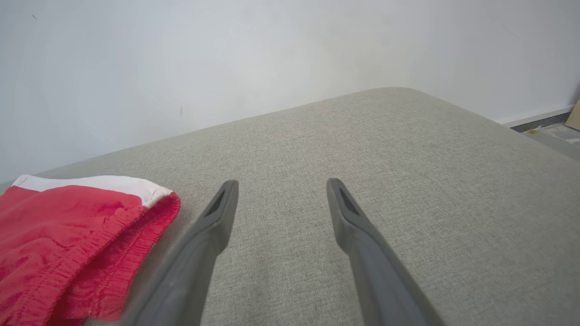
What distance is the spot at pixel x=373, y=64 from the camera at in millimeters? Answer in JSON. Answer: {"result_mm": 545}
Would the spot at pixel x=261, y=207 be more than 250 millimeters from the camera in this shot? Answer in JSON. Answer: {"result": false}
Could you estimate how far the spot at pixel x=69, y=271 is from the camera in millimeters? Answer in JSON. Answer: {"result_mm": 131}
Does the spot at pixel x=312, y=147 appear closer to the camera than the spot at pixel x=50, y=110 in this picture? Answer in JSON. Answer: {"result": true}
At what distance from the camera does the spot at pixel x=349, y=127 appear in millimeters? Answer in JSON. Answer: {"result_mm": 297}
Estimate the camera's range to the spot at pixel x=122, y=143. (in millimeters) Answer in JSON. Answer: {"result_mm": 543}
